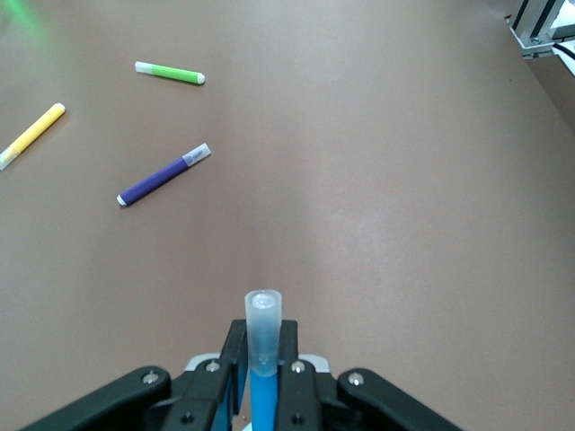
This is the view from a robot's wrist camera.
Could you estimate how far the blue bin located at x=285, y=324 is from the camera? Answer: I don't see any blue bin in this image.
Looking at this photo, what's the depth of the blue marker located at x=262, y=382? Answer: 14.5 cm from the camera.
Let me know the depth of pixel x=26, y=250. Answer: I'd estimate 42.6 cm.
